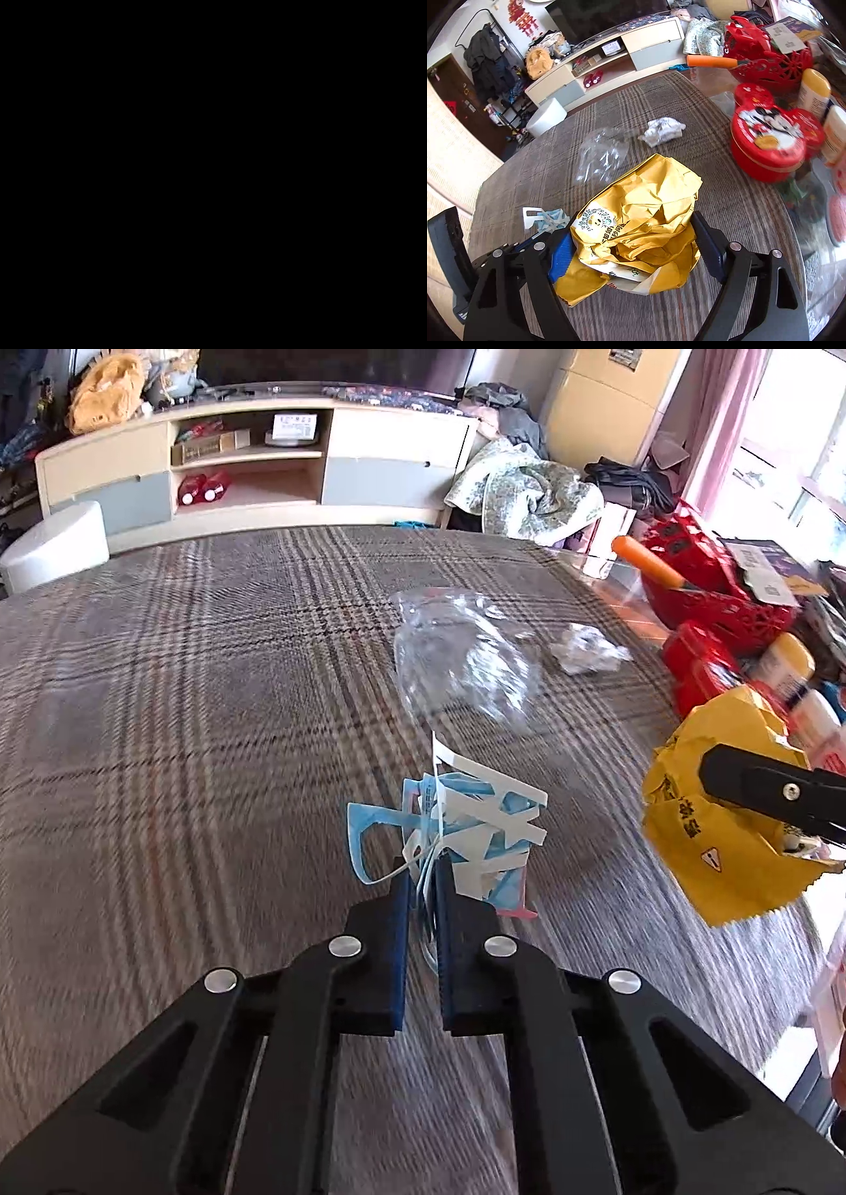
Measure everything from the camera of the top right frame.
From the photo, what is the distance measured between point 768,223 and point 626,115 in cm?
29.7

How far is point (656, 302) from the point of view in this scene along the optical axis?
0.411 ft

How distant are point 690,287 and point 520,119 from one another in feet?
7.784

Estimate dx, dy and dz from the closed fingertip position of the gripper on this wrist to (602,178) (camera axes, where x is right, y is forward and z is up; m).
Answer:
(-0.051, 0.110, 0.027)

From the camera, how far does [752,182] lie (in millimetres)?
152

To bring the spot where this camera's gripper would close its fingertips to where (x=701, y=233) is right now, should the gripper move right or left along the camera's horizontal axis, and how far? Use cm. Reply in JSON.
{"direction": "right", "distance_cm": 3.8}

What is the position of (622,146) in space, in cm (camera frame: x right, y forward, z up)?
(-2.1, 25.5, 4.1)

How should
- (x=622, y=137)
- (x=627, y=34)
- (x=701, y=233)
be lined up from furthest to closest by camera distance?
(x=627, y=34) → (x=622, y=137) → (x=701, y=233)

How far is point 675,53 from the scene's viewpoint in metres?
1.061

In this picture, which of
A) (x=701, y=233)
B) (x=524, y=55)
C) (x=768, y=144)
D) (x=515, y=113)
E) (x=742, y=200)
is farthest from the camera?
(x=515, y=113)

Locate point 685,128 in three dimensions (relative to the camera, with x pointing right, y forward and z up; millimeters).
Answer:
(75, 232, 68)

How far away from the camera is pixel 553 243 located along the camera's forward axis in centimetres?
7.4

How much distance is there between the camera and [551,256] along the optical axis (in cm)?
6.5

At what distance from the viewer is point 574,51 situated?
1.148m

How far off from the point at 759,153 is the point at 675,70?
1.369 meters

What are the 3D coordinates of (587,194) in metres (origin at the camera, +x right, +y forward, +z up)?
(-0.074, 0.235, -0.034)

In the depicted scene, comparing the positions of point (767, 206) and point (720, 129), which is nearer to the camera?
point (767, 206)

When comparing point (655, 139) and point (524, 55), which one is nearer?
point (655, 139)

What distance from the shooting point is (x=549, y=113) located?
108.5cm

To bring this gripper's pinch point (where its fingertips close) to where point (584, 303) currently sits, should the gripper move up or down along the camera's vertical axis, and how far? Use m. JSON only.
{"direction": "down", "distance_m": 0.126}

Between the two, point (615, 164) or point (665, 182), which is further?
point (615, 164)

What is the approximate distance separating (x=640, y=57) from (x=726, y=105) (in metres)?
1.097

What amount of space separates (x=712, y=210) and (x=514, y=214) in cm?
39.5

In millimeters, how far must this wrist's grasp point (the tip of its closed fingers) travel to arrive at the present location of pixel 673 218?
43

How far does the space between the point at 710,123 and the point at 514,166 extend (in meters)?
0.550

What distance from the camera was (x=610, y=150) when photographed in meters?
0.260

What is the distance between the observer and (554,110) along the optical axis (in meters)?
1.140
